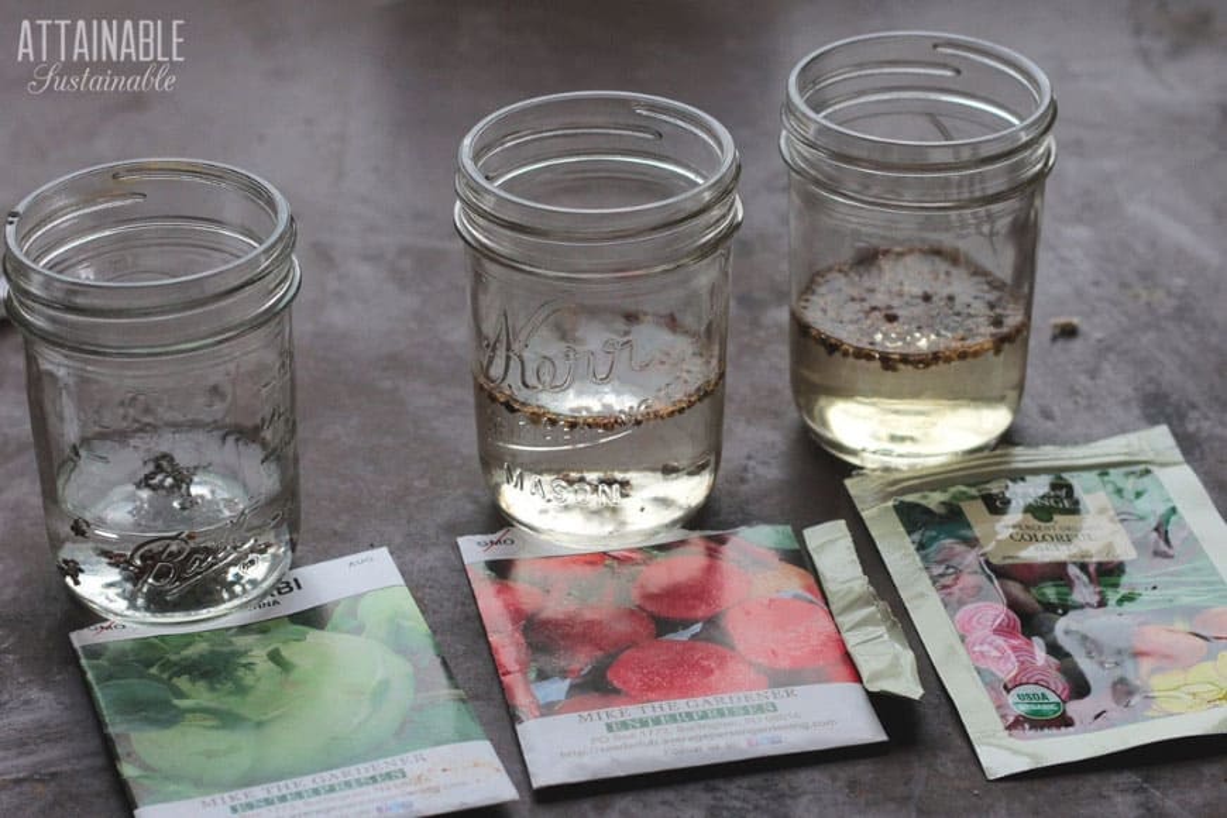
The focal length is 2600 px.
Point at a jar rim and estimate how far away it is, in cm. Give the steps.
Position in the image: (600, 217)
Edge pixels: (456, 186), (738, 164)
Size in the image = sqrt((738 - 456)^2 + (186 - 164)^2) = 283 px
Physical size ≈ 8.2 cm
Distance = focal length * physical size / size in the image = 2600 * 8.2 / 283 = 75.3 cm
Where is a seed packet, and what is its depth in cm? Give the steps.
Position in the image: (663, 653)
Edge pixels: (485, 628), (858, 679)
Size in the image = sqrt((858 - 485)^2 + (679 - 628)^2) = 376 px
Physical size ≈ 11.0 cm
Distance = focal length * physical size / size in the image = 2600 * 11.0 / 376 = 76.1 cm
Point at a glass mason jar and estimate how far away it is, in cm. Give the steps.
Position in the image: (600, 308)
Edge pixels: (595, 92), (600, 536)
Size in the image = sqrt((600 - 595)^2 + (536 - 92)^2) = 444 px
Physical size ≈ 13.5 cm
Distance = focal length * physical size / size in the image = 2600 * 13.5 / 444 = 79.1 cm
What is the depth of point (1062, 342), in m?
0.91
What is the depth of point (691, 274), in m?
0.78
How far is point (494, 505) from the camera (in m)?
0.83
